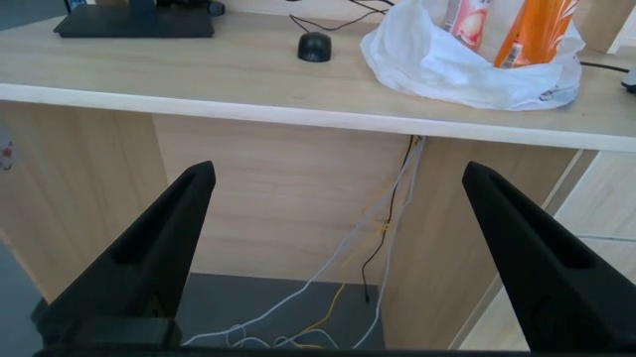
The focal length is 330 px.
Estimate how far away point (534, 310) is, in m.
0.092
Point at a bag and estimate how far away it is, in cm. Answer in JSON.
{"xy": [422, 63], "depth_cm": 33.0}
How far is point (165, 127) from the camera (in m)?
0.907
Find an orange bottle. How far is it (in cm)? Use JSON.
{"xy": [544, 18], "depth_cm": 41.2}
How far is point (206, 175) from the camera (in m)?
0.122
